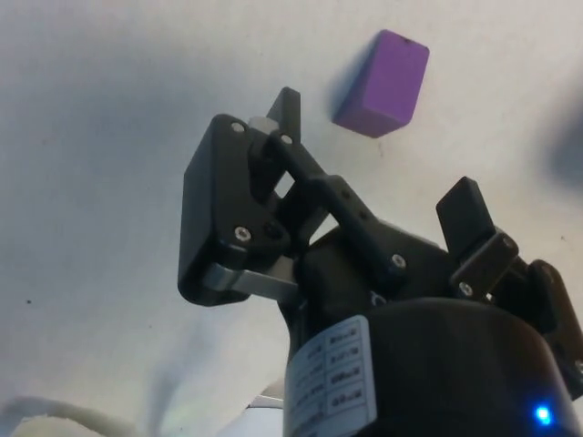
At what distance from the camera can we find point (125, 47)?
29.1 cm

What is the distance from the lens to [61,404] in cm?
49.6

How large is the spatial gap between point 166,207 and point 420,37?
7.24 inches

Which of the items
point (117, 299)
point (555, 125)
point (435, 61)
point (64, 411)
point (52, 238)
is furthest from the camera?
point (64, 411)

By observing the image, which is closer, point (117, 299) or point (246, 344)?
point (117, 299)

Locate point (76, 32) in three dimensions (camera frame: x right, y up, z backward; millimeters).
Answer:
(-110, 100, -285)

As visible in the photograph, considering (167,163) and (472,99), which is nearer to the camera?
(472,99)

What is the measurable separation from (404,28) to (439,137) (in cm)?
7.0

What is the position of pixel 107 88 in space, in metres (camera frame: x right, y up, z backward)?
(-0.102, 0.076, -0.305)

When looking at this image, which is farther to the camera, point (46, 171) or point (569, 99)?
point (46, 171)

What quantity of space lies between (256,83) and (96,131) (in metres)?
0.098

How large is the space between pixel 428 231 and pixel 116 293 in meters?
0.228

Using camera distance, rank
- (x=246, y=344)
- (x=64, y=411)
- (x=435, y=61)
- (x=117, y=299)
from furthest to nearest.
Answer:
(x=64, y=411) → (x=246, y=344) → (x=117, y=299) → (x=435, y=61)

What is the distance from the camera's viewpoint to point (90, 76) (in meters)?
0.301

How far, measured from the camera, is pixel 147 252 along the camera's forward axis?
38.3 cm

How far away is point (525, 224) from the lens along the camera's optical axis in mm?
373

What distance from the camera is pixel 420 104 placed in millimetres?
314

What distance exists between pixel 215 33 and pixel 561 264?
0.286 meters

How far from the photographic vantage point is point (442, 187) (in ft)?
1.153

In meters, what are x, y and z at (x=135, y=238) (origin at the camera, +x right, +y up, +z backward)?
(-0.106, -0.007, -0.375)

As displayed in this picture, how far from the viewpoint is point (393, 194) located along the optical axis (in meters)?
0.354

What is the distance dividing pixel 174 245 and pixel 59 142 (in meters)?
0.098

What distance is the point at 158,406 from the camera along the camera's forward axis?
48.7 cm
